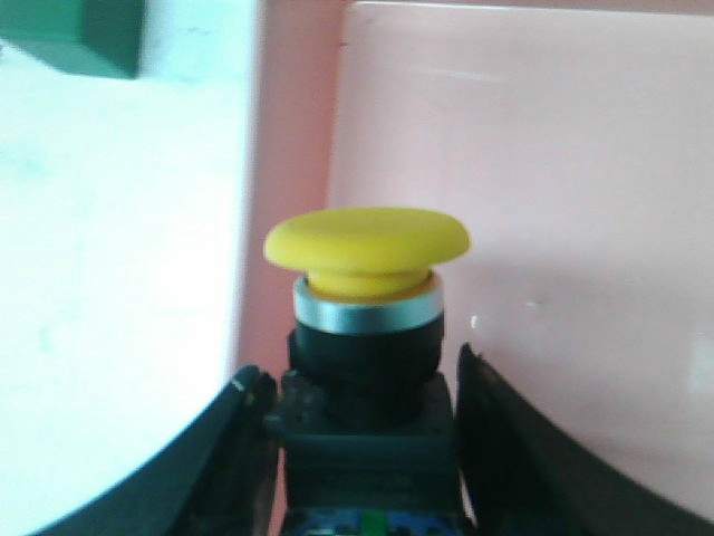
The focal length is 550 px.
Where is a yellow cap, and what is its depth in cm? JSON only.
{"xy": [358, 254], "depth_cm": 8.8}
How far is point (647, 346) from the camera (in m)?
0.259
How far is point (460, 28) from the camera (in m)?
0.282
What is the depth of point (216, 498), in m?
0.069
